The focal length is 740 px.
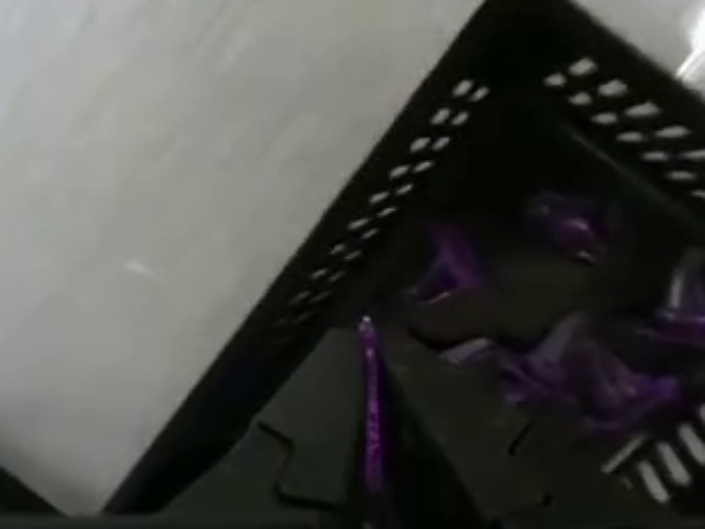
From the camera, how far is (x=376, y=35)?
187mm

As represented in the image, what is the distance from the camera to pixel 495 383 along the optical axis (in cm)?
20.2

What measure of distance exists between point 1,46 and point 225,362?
12.1 centimetres

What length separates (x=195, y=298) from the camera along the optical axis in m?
0.215

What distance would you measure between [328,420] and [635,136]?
0.115 meters

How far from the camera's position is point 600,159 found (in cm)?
18.3

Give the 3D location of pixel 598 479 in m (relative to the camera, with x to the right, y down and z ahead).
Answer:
(0.021, 0.019, 0.066)

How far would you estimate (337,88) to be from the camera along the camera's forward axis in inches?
7.56

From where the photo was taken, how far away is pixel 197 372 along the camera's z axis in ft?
0.727

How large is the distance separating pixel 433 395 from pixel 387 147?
6.7 cm

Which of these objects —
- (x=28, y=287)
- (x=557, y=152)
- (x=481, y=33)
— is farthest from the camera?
(x=28, y=287)

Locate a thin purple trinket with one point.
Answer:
[371, 438]

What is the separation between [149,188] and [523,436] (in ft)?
0.518

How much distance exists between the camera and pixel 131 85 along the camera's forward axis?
0.201m

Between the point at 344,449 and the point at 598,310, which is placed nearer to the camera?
the point at 344,449

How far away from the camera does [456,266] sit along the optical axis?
196mm

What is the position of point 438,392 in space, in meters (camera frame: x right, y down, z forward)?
(0.009, 0.014, 0.085)

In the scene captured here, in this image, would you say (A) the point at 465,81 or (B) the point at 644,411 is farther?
(B) the point at 644,411
